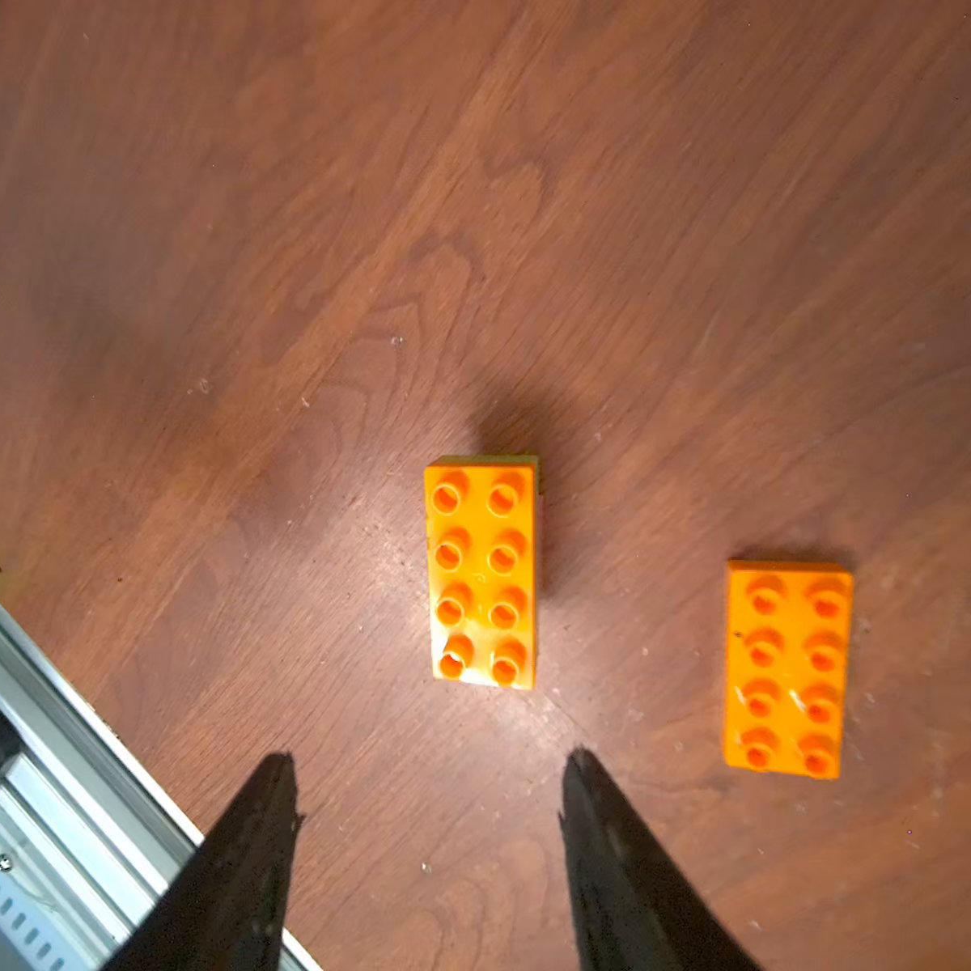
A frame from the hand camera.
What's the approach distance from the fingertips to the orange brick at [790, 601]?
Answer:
7.0 centimeters
